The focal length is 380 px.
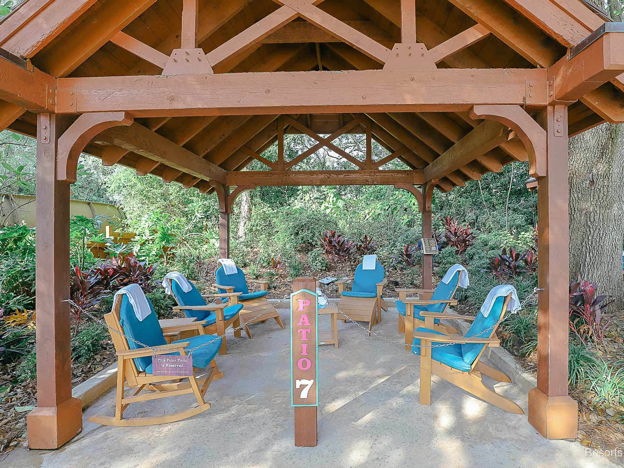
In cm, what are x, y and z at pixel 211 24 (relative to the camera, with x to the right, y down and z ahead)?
(-88, -184, 334)

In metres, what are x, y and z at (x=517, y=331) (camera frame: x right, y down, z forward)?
(2.25, 1.06, 4.09)

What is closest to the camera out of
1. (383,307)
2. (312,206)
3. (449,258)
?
(383,307)

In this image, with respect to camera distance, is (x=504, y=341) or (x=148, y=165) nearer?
(x=504, y=341)

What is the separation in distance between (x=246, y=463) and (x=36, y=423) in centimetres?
147

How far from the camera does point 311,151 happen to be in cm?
675

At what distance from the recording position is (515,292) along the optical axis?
119 inches

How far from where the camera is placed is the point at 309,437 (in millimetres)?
2421

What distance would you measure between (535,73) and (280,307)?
5420 millimetres

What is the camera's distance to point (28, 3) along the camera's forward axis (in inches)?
97.5

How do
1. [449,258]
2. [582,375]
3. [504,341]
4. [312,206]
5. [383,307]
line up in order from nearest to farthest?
[582,375] → [504,341] → [383,307] → [449,258] → [312,206]

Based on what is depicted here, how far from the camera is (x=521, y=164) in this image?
11356 mm

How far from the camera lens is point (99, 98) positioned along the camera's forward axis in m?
2.72

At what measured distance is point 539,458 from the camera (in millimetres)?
2278

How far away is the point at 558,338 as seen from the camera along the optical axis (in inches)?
102

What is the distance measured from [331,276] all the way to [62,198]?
6.42 meters

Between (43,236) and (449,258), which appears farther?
(449,258)

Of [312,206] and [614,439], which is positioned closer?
[614,439]

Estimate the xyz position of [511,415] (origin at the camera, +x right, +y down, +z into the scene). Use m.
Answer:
(1.50, 1.36, 2.81)

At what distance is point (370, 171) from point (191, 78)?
172 inches

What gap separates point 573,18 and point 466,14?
2.27ft

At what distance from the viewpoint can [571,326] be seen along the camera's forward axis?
3.44 m

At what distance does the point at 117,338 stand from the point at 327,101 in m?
2.31
